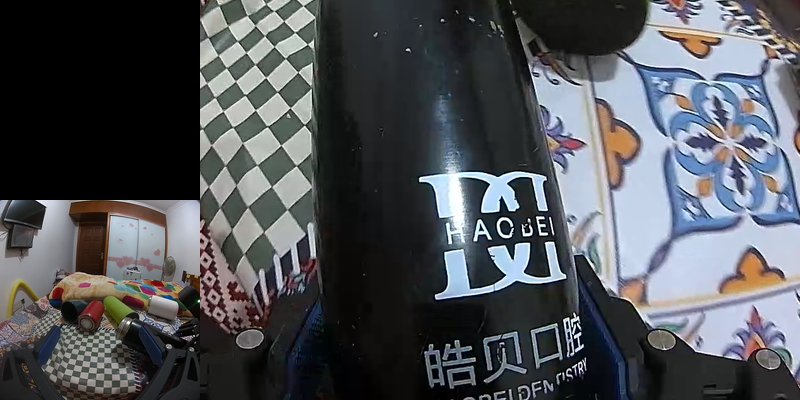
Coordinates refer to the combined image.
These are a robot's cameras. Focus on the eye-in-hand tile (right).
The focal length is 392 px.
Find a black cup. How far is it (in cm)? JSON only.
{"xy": [438, 151], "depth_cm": 7.4}
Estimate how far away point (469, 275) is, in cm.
6.6
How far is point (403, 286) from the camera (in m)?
0.067
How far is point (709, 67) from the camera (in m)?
0.174
